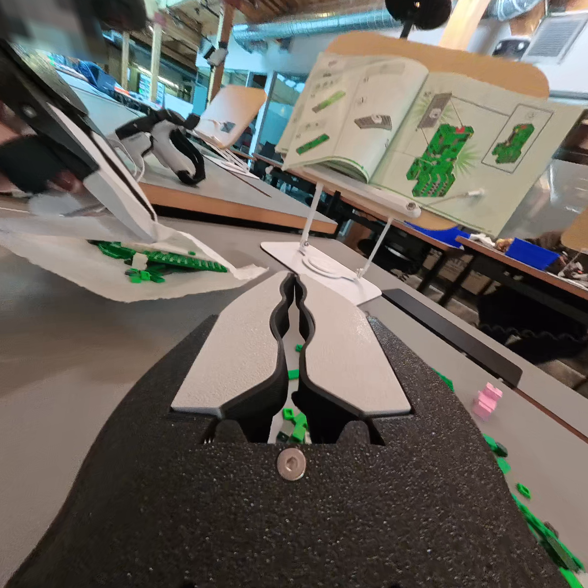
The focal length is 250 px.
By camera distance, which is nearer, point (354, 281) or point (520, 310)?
point (354, 281)

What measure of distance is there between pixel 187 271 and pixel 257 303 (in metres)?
0.132

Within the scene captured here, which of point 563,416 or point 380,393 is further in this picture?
point 563,416

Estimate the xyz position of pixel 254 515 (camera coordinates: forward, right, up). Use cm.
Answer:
(4.3, -0.7, -3.8)

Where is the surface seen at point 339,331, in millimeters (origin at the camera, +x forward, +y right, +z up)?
(87, 16, -13)

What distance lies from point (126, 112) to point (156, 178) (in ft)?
3.061

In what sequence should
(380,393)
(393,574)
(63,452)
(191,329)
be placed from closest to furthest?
(393,574) < (380,393) < (63,452) < (191,329)

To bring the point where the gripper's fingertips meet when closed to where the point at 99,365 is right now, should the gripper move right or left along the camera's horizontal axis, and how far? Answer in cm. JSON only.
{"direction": "left", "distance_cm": 13.5}

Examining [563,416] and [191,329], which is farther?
[563,416]

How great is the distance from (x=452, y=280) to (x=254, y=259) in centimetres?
400.4

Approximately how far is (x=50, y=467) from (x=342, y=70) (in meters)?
0.567

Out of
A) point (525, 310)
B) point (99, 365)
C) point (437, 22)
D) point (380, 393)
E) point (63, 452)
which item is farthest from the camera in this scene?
point (437, 22)

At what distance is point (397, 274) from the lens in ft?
7.117

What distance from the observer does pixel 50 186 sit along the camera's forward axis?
0.159 metres

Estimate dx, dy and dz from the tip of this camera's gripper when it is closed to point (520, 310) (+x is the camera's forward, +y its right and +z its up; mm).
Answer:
(1256, 1286, -106)

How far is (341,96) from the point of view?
38.3 cm

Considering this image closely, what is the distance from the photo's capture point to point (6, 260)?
22.1 centimetres

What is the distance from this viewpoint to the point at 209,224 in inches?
19.11

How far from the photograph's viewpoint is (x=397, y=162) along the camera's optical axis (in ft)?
1.221

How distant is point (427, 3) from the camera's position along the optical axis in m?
1.448

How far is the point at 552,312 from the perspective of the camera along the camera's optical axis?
1276 mm

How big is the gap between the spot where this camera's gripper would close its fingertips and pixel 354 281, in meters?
0.365

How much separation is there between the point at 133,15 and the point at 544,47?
4.401 m

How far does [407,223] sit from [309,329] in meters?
1.985

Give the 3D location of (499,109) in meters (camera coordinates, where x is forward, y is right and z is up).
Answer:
(0.332, 0.277, 0.248)

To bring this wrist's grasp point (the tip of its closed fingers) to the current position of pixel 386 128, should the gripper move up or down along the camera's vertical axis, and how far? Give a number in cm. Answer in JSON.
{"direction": "up", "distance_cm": 22.9}

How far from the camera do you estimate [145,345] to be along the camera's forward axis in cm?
19.7
